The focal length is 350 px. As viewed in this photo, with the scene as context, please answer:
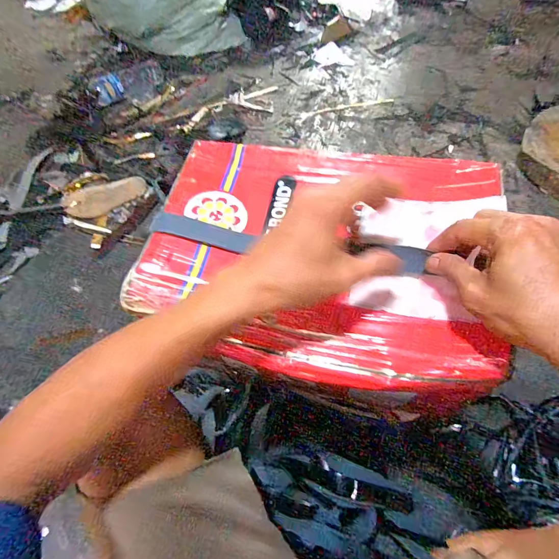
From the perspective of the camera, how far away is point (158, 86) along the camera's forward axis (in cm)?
135.6

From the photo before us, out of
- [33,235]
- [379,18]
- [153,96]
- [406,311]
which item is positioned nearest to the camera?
[406,311]

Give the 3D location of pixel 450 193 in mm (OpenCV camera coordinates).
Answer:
(177, -90, 366)

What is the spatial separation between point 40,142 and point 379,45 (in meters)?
1.345

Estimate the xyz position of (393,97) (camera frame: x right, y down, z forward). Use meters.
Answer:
(0.414, -0.661, 1.283)

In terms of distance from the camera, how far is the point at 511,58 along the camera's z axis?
132.1 cm

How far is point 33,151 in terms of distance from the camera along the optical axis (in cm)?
106.6

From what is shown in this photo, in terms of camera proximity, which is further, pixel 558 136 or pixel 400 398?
pixel 558 136

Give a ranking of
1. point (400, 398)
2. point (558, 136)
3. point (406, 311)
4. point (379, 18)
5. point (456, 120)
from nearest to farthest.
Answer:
1. point (406, 311)
2. point (400, 398)
3. point (558, 136)
4. point (456, 120)
5. point (379, 18)

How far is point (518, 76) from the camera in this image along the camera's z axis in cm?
122.4

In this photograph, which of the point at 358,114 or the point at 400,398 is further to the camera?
the point at 358,114

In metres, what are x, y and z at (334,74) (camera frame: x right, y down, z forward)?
(0.217, -0.801, 1.382)

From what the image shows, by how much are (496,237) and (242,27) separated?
5.507 ft

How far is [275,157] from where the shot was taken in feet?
1.368

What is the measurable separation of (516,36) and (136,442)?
1.904 metres

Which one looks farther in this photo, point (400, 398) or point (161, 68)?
point (161, 68)

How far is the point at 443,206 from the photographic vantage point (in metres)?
0.363

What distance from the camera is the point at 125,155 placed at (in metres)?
1.116

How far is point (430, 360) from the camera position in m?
0.303

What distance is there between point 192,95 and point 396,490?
4.513 ft

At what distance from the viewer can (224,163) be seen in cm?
42.1

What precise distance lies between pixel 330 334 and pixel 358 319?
30mm

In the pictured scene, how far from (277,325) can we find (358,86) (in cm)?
128.6
